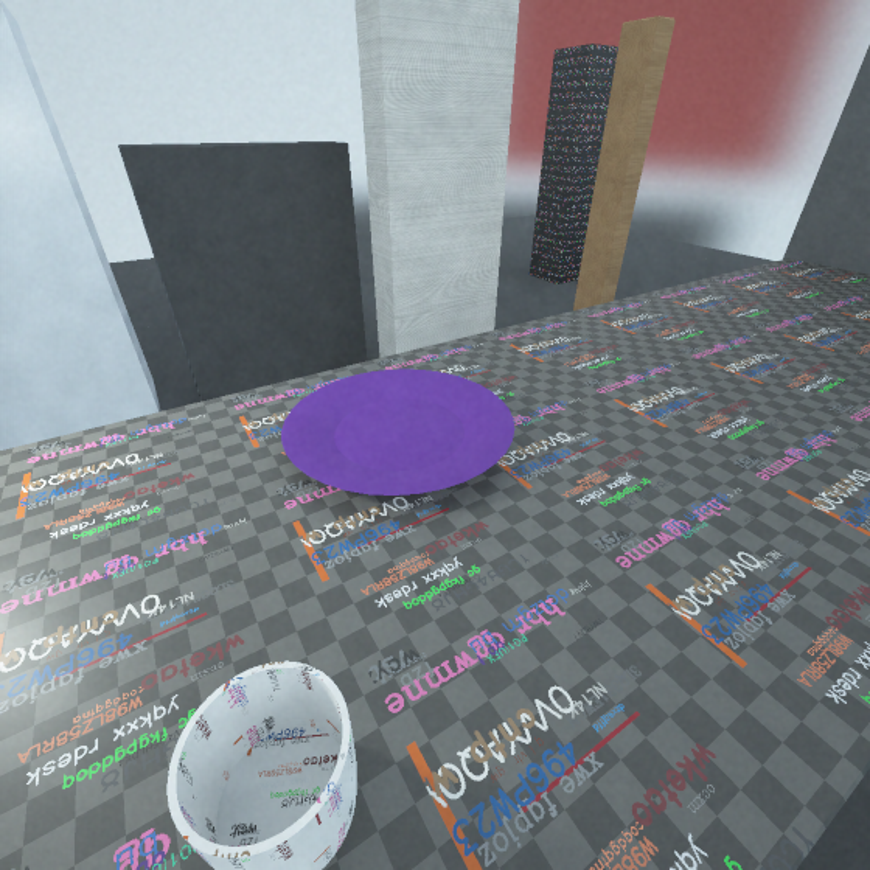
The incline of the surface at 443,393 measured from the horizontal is 17 deg.
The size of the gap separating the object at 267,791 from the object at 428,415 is 7.2 inches.
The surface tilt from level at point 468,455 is 17 deg.
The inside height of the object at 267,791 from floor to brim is 2.2 inches.
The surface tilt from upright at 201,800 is 2 deg.
